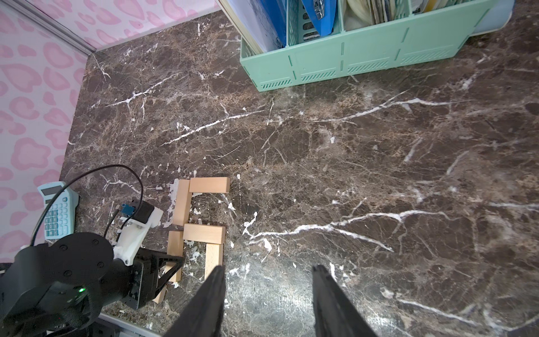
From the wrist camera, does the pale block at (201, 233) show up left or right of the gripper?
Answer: In this image, the pale block at (201, 233) sits on the gripper's left.
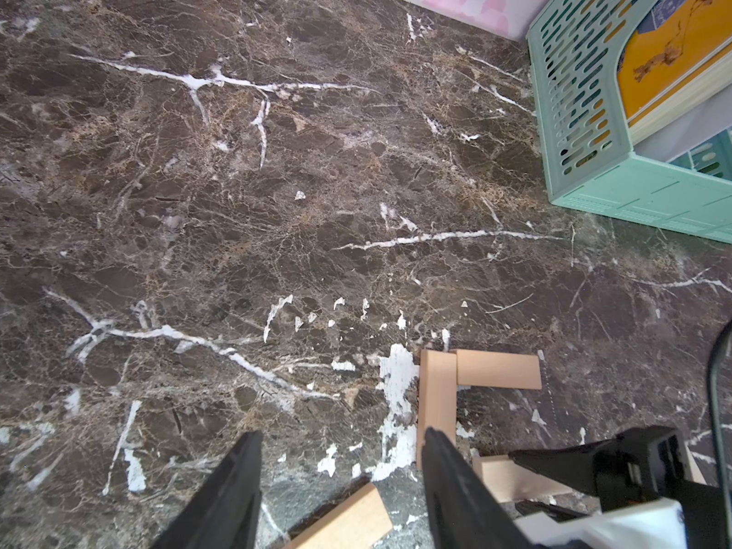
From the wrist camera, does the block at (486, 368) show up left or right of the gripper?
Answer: In this image, the block at (486, 368) sits on the gripper's right.
